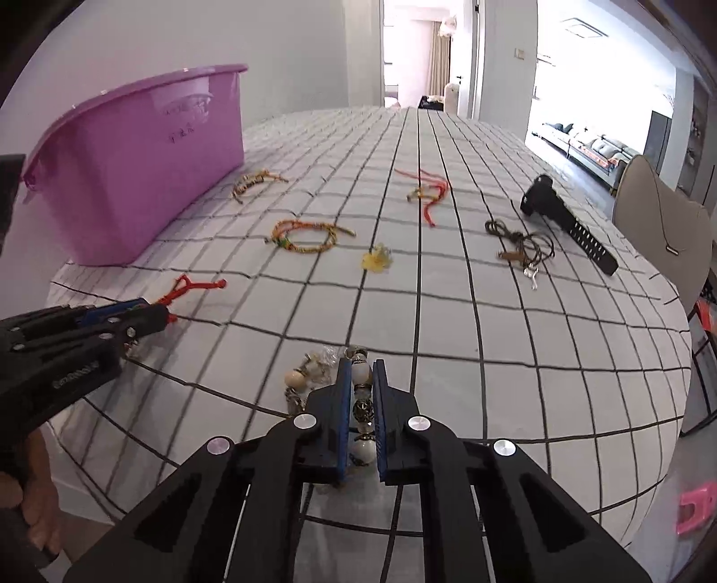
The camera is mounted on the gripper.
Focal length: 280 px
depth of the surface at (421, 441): 71 millimetres
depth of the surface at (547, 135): 4045 millimetres
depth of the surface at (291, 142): 485 millimetres
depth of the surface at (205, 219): 268 millimetres
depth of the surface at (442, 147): 445 millimetres
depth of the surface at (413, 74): 3989 millimetres
